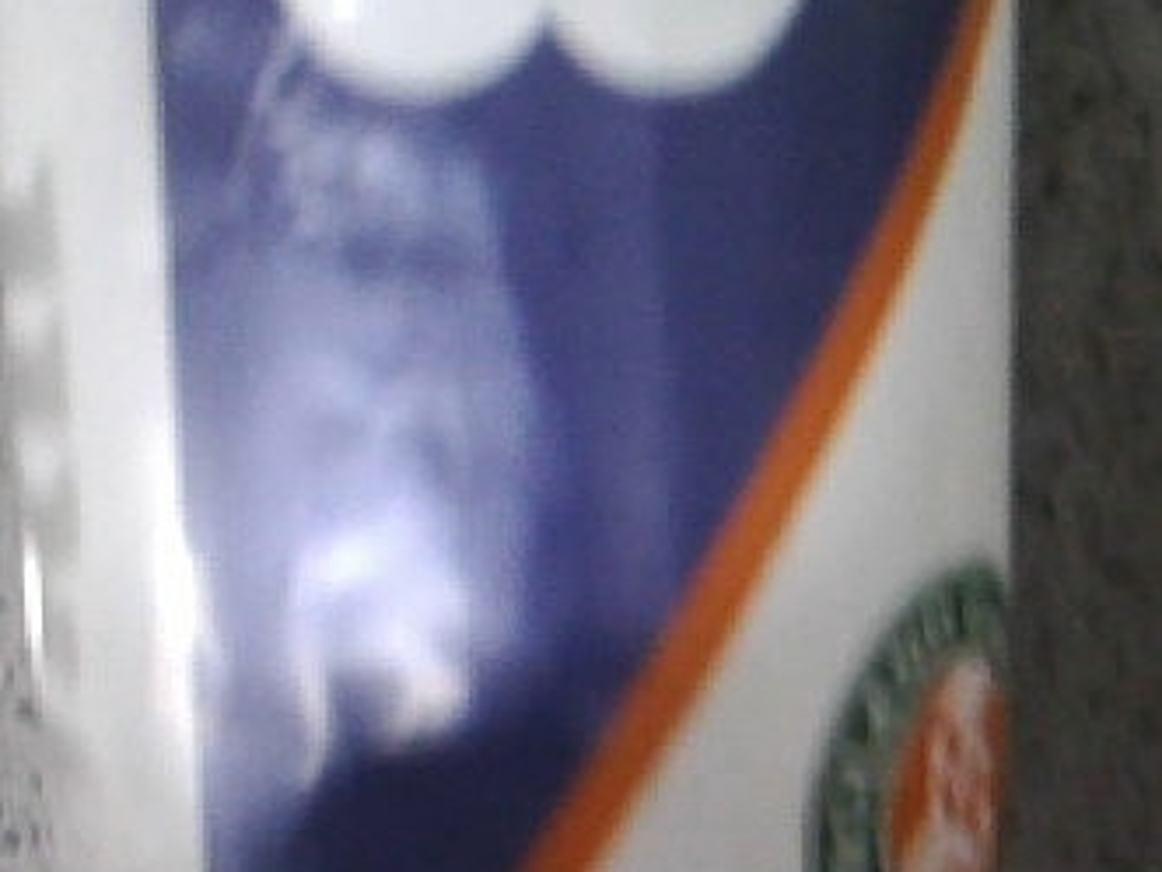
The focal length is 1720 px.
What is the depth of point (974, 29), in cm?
8.8
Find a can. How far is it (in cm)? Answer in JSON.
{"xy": [498, 148], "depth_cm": 8.1}
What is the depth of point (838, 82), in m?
0.083
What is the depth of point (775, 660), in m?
0.088
